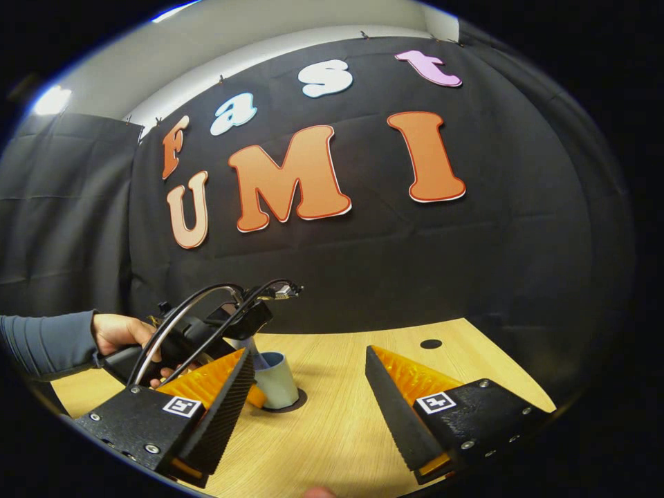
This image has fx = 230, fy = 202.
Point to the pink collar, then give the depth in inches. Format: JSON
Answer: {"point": null, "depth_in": null}
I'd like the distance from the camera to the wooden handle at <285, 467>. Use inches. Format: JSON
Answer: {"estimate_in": null}
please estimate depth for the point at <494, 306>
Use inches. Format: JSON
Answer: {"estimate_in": 18.8}
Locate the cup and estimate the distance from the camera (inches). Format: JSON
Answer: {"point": [279, 379], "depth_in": 10.0}
